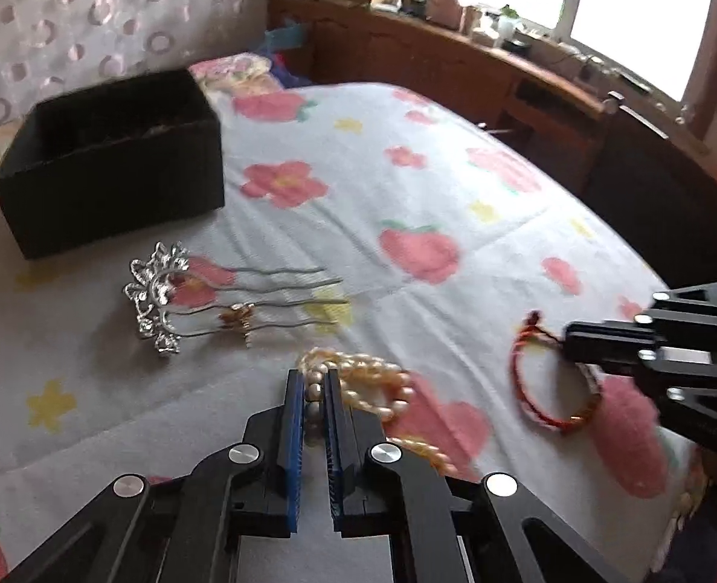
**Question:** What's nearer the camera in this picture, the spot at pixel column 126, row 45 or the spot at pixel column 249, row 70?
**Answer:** spot at pixel column 249, row 70

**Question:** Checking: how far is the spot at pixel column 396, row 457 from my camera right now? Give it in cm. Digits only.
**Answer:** 7.8

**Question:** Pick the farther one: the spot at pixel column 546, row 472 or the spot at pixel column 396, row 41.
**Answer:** spot at pixel column 396, row 41

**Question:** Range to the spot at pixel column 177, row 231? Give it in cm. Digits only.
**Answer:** 18.4

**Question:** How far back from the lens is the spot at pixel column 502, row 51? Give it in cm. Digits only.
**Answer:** 116.3

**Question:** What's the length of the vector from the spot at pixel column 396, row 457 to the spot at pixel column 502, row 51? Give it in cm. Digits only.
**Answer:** 157.1

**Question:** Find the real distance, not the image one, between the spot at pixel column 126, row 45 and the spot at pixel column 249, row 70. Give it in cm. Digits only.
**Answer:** 96.0

